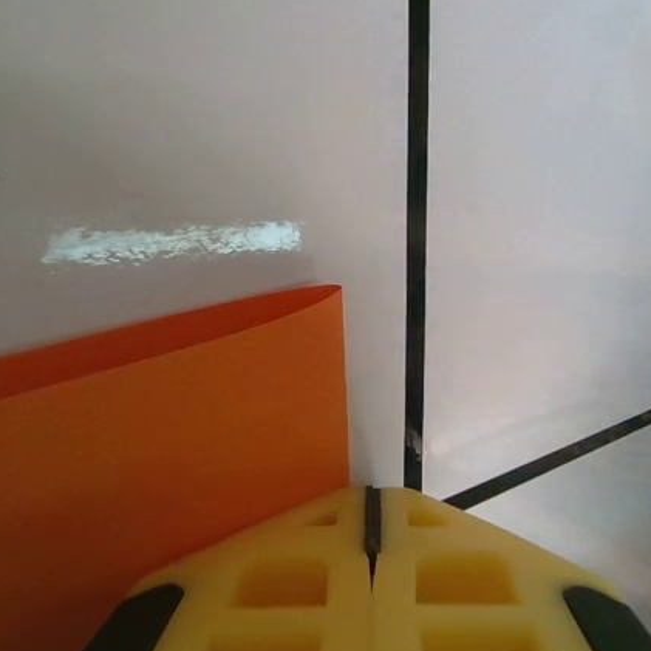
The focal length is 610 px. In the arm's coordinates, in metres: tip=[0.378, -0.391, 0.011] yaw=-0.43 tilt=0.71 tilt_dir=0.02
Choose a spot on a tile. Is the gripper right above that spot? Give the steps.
Tile: at (580, 78)
Where the gripper would land: (363, 510)
Error right in the image ≈ 0.048 m
Error up in the image ≈ 0.069 m
Image right, in the arm's axes = (cos(yaw), sin(yaw)) = (cos(-0.43), sin(-0.43)) = (0.909, -0.417)
Image up, in the arm's axes = (-sin(yaw), cos(yaw)) = (0.417, 0.909)
Move = error right × image right + error up × image up = 0.048 × (0.909, -0.417) + 0.069 × (0.417, 0.909) = (0.072, 0.043) m
New position = tip + move = (0.378, -0.391) + (0.072, 0.043) = (0.450, -0.348) m
Length of the move = √(0.072² + 0.043²) = 0.084 m
Lined up (within 0.02 m)? 0.084 ≥ 0.02, so no
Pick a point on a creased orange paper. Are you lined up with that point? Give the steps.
Creased orange paper: at (42, 475)
Where the gripper would land: (363, 510)
Error right in the image ≈ -0.044 m
Error up in the image ≈ 0.019 m
Image right, in the arm's axes = (cos(yaw), sin(yaw)) = (cos(-0.43), sin(-0.43)) = (0.909, -0.417)
Image up, in the arm's axes = (-sin(yaw), cos(yaw)) = (0.417, 0.909)
Move = error right × image right + error up × image up = -0.044 × (0.909, -0.417) + 0.019 × (0.417, 0.909) = (-0.032, 0.036) m
New position = tip + move = (0.378, -0.391) + (-0.032, 0.036) = (0.346, -0.355) m
Length of the move = √((-0.032)² + 0.036²) = 0.048 m
Lined up (within 0.02 m)? 0.048 ≥ 0.02, so no
